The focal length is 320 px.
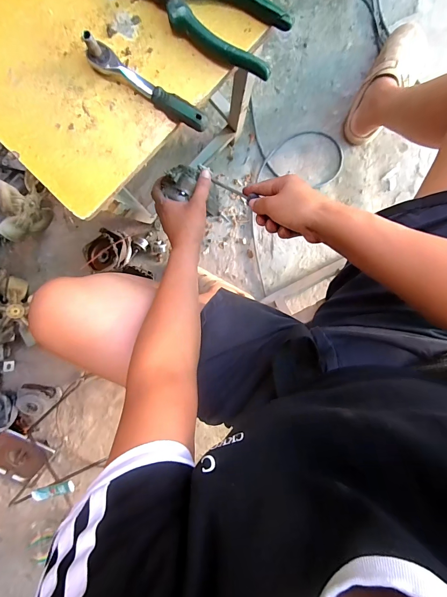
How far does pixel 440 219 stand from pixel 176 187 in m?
0.362

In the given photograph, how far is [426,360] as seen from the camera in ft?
1.146

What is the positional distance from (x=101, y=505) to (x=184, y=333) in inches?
8.27

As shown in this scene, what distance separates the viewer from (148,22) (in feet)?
1.168

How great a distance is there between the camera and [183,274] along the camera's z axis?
436 mm

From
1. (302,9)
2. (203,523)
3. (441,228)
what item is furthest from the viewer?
(302,9)

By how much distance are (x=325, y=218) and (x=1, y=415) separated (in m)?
0.945

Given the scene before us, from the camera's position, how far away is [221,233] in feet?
2.667

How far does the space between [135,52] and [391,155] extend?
0.653 meters

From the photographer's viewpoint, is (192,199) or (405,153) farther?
(405,153)

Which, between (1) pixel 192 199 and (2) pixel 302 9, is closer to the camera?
(1) pixel 192 199

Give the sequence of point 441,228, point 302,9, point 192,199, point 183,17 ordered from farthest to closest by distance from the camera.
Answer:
1. point 302,9
2. point 192,199
3. point 441,228
4. point 183,17

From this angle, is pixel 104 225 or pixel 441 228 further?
pixel 104 225

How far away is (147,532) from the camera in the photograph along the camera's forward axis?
0.179 m

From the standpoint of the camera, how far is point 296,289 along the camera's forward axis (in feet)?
2.647

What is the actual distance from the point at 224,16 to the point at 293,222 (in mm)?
240

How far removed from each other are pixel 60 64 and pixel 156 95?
0.116 m

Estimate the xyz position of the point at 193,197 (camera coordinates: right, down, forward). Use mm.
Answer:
(-47, -157, 493)

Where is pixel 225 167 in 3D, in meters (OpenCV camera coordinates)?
(0.006, -0.327, 0.792)

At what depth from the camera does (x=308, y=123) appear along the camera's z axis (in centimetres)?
77.2

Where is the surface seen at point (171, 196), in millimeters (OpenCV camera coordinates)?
(-85, -165, 512)

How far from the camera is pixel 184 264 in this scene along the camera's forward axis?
0.446 m

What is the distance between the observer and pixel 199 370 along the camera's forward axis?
1.328 feet
